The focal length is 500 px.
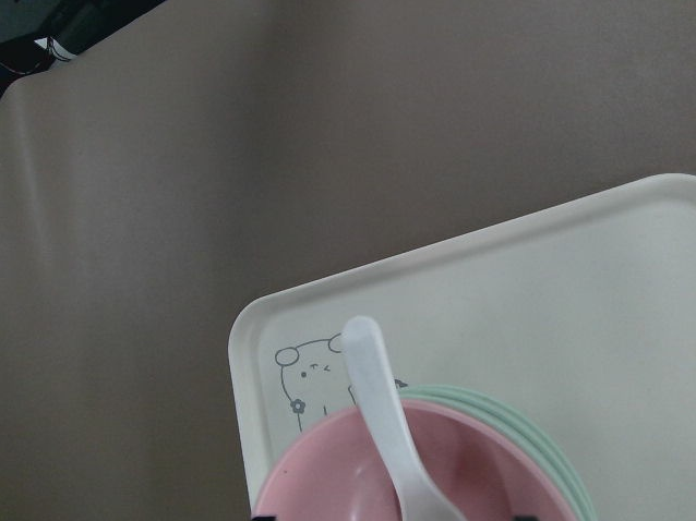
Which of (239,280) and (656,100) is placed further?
(239,280)

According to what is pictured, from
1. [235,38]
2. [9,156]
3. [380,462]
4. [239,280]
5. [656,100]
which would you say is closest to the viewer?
[380,462]

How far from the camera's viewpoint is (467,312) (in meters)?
0.297

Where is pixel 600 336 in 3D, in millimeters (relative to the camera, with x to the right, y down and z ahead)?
(134, 40, 268)

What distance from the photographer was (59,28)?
1.576 ft

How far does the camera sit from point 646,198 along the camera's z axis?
26.8 centimetres

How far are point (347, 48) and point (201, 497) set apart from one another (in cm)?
33.4

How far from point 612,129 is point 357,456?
22.6 cm

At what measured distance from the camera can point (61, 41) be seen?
1.588 ft

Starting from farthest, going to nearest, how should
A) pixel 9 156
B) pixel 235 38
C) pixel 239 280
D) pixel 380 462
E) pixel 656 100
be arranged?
1. pixel 9 156
2. pixel 235 38
3. pixel 239 280
4. pixel 656 100
5. pixel 380 462

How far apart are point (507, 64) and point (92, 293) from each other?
1.202 ft

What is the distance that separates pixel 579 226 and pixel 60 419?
1.377ft

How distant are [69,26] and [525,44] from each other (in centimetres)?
42.1

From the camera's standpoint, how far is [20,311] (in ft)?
1.500

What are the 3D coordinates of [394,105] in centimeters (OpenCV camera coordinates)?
(3.1, -10.5, 33.9)

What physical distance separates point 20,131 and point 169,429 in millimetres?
343

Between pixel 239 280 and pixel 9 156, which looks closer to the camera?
pixel 239 280

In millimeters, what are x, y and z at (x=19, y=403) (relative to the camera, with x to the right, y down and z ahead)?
(-288, 126, 439)

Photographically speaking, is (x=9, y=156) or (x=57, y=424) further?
(x=9, y=156)

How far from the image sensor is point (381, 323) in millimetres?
317

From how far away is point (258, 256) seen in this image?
36.4 cm

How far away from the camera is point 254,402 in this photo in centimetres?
34.2

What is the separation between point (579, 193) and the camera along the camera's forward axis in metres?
0.285
